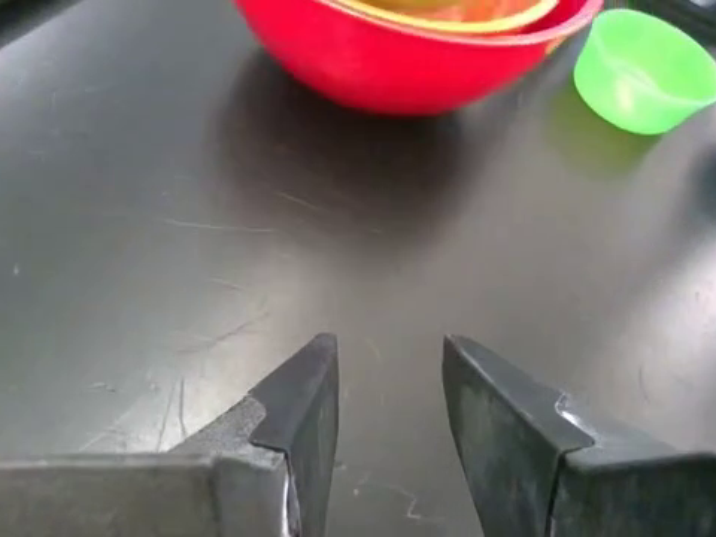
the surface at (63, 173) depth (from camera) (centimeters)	25.9
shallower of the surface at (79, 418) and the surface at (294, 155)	surface at (79, 418)
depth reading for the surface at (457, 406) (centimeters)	9.5
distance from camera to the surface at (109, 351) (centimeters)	22.0
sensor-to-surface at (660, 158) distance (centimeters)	40.5
